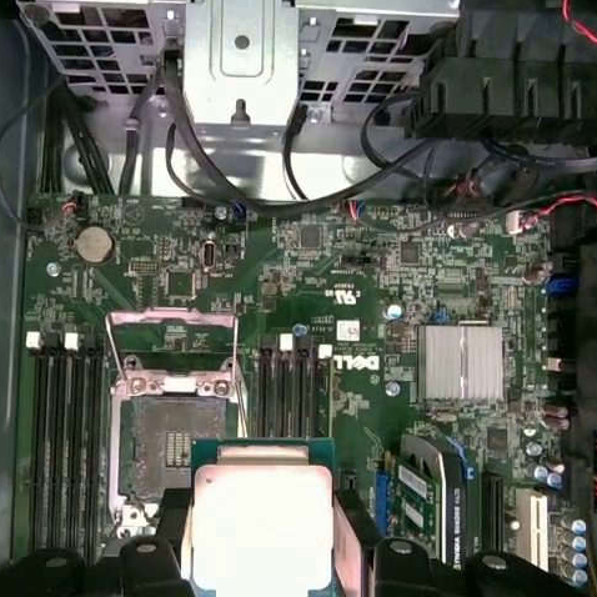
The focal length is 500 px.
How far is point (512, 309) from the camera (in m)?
0.287
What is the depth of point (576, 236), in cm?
26.9
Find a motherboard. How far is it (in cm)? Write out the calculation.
Location: (299, 335)
Edges: (20, 373), (547, 394)
Apparent size = sqrt((547 - 20)**2 + (394 - 373)**2) = 527 px
Real size ~ 30.1 cm
Depth = focal length * real size / apparent size = 500 * 30.1 / 527 = 28.6 cm
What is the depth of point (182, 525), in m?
0.125
